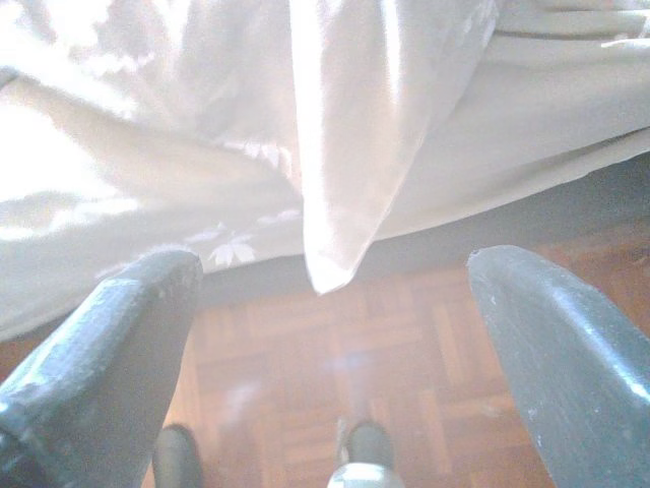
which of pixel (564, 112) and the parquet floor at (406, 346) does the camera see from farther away The farther one is the parquet floor at (406, 346).
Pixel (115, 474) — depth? Somewhere near 63 millimeters.
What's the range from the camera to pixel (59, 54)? I'd estimate 241 millimeters.
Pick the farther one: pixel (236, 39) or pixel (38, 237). Pixel (38, 237) lies farther out.
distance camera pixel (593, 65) Looks like 291 millimeters.
